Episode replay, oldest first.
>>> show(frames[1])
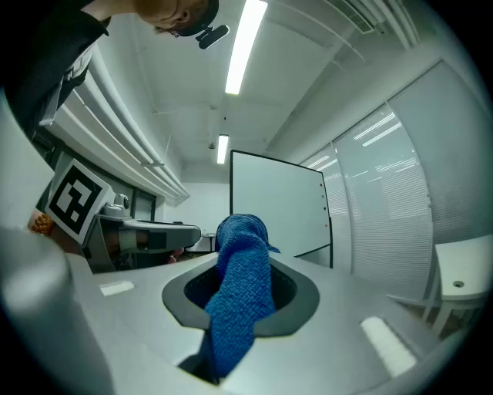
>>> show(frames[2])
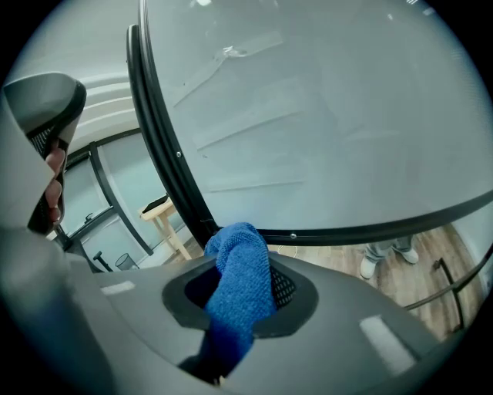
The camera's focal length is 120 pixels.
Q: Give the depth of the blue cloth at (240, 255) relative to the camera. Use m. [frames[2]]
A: 0.08 m
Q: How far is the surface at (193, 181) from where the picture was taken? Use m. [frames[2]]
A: 0.11 m
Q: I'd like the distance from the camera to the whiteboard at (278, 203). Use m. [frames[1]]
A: 0.94 m
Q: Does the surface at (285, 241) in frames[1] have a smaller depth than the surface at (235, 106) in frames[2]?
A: no
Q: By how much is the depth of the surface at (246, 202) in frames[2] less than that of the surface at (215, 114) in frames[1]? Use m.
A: 1.97 m
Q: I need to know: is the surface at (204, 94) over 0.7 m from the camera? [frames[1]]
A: yes
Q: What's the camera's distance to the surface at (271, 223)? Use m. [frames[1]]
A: 0.87 m
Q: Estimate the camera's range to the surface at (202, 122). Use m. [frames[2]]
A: 0.08 m
